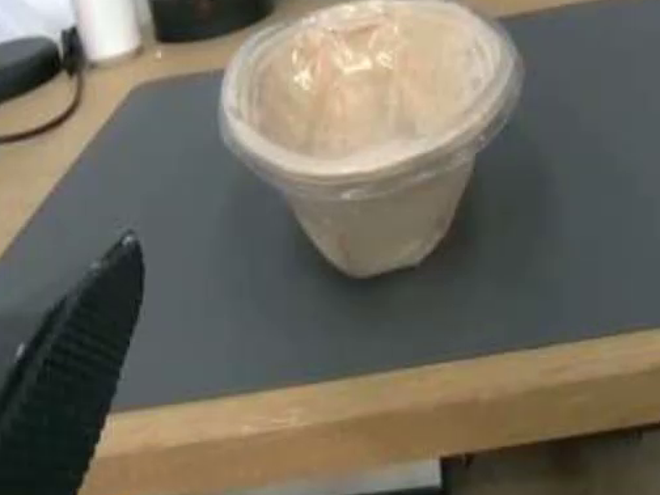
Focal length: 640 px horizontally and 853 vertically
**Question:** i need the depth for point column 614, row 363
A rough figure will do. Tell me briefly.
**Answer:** The camera depth at point column 614, row 363 is 23 cm.

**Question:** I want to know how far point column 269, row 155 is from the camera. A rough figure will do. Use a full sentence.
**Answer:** Point column 269, row 155 appears at a camera distance of 25 cm.

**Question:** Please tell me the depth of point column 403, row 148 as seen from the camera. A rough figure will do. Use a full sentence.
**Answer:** The camera's distance to point column 403, row 148 comes out to 24 cm.

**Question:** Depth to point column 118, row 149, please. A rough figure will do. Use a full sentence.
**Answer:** Relative to the camera, point column 118, row 149 sits at a depth of 52 cm.

